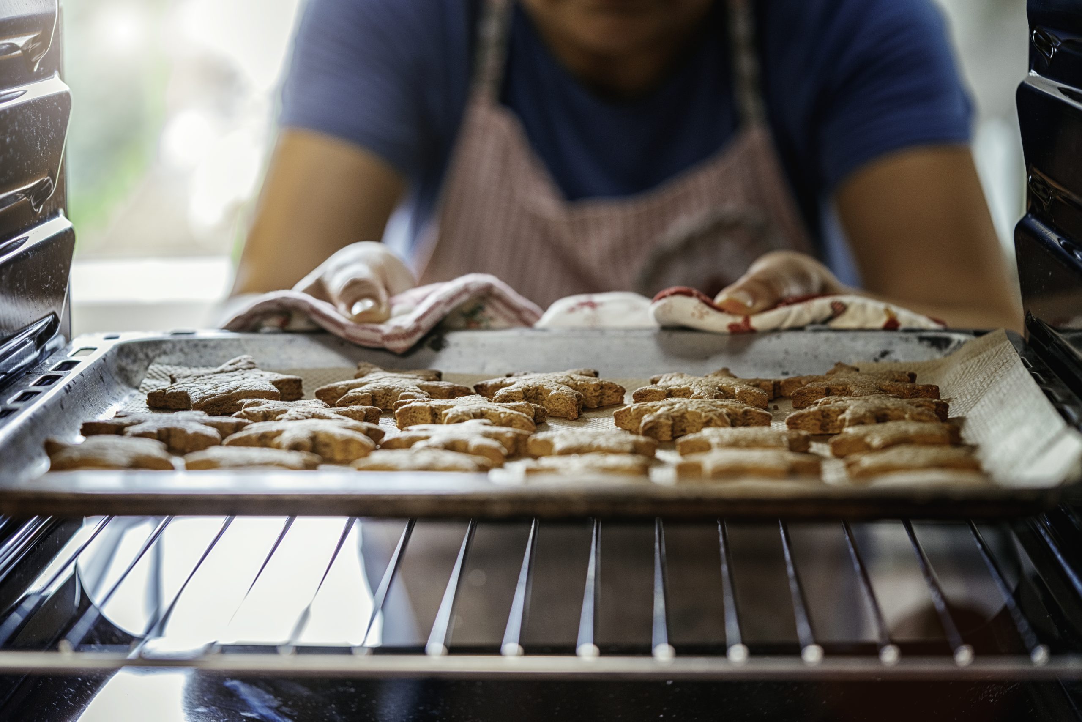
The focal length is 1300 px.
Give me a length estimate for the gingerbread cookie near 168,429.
Approximately 3 in.
